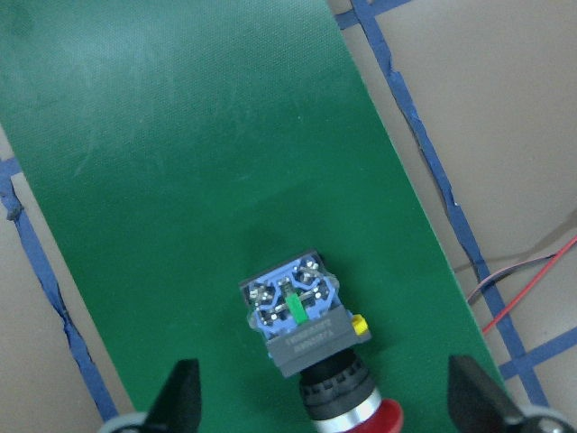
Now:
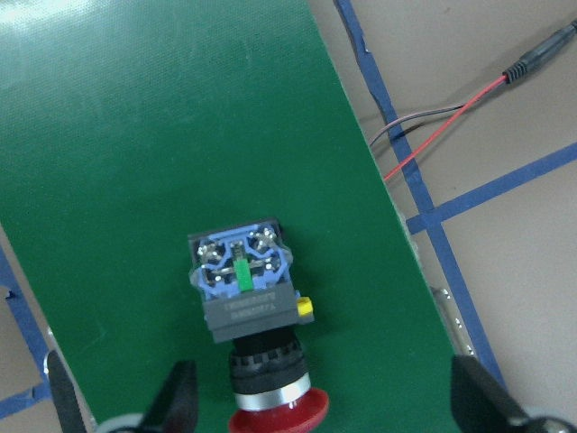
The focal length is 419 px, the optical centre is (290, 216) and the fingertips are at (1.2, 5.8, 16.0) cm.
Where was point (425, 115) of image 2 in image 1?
[515, 265]
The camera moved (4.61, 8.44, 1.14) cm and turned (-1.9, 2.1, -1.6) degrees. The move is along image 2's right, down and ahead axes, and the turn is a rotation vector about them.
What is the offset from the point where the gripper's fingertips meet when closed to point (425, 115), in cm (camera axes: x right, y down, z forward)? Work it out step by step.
Same point in image 1: (515, 265)
Lens distortion: small
Corrected for the turn = (515, 265) rotated by (1.9, -2.1, 1.6) degrees = (494, 256)
Disparity in y = 256 − 115 = 141 px
Pixels from centre = 256 − 216 = 40 px
Depth = (focal length × move down − pixels from centre × move ahead) / disparity = (419 × 8.44 − 40 × 1.14) / 141 = (3536.36 − 45.6) / 141 = 3490.76 / 141 = 24.8 cm
Right of the camera = (x − centre x) × depth / focal length = (425 − 290) × 24.8 / 419 = 8.0 cm
Down from the camera = (y − centre y) × depth / focal length = (115 − 216) × 24.8 / 419 = -6.0 cm
From the fingertips = (right, down, depth) − fingertips = (8.0, -6.0, 24.8) − (1.2, 5.8, 16.0) = (6.8, -11.8, 8.8) cm
If I closed now, would that point be between the fingertips? no
